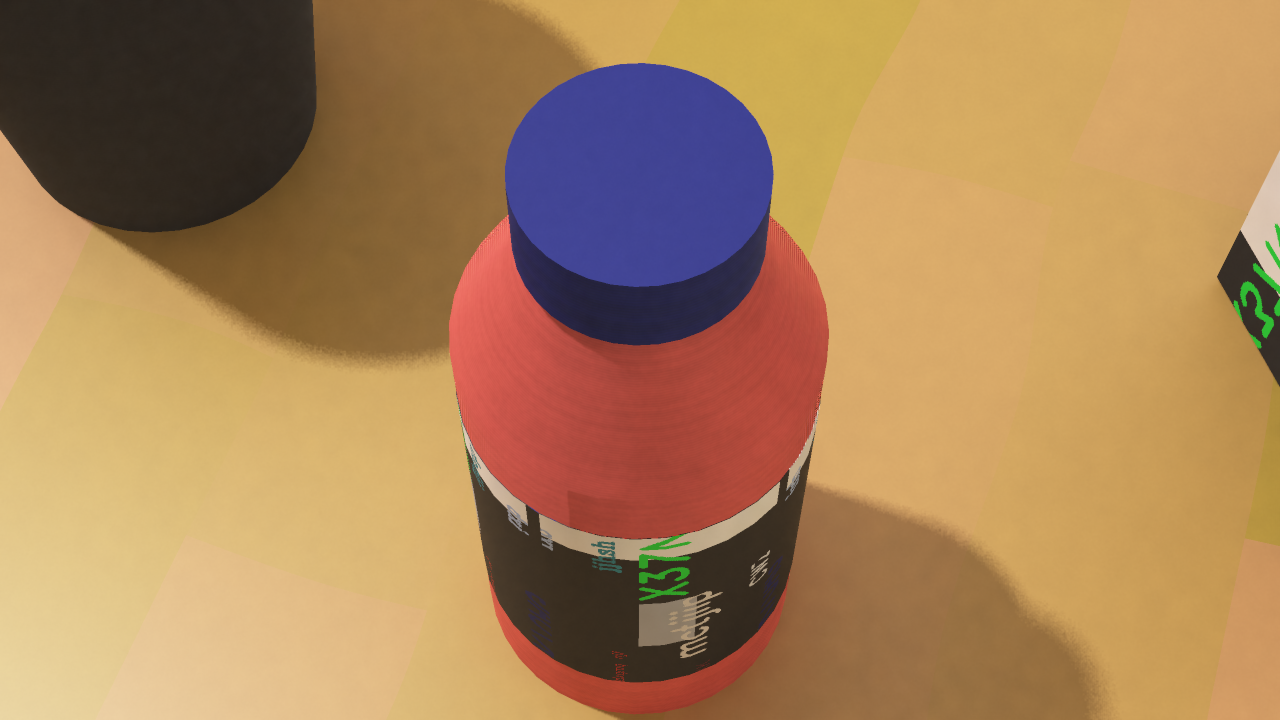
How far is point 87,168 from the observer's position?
331 mm

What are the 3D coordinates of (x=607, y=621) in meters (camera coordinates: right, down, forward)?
(-0.005, 0.036, 0.276)

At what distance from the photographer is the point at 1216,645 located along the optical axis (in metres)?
0.32

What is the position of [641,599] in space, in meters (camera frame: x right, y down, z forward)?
(0.000, 0.032, 0.268)

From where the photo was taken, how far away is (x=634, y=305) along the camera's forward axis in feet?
0.71

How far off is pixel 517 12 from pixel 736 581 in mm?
147

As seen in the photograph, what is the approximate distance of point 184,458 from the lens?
0.33 m

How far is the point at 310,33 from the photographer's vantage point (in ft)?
1.13

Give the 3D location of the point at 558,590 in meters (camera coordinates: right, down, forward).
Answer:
(-0.011, 0.032, 0.272)

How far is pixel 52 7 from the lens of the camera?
0.934 ft

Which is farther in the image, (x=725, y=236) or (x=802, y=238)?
(x=802, y=238)

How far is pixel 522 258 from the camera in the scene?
223mm

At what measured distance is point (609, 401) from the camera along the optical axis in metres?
0.23

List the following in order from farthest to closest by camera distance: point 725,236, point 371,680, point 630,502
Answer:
point 371,680
point 630,502
point 725,236

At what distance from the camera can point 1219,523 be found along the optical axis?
326 millimetres

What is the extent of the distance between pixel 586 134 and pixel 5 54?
119 millimetres

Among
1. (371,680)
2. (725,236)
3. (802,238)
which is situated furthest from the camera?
(802,238)

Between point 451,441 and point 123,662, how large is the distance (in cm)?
6.4

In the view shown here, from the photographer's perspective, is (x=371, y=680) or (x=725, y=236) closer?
(x=725, y=236)

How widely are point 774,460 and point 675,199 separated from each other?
4.3 centimetres

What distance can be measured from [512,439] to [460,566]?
0.281ft

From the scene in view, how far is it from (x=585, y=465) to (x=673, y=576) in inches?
1.21

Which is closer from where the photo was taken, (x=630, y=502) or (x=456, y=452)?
(x=630, y=502)
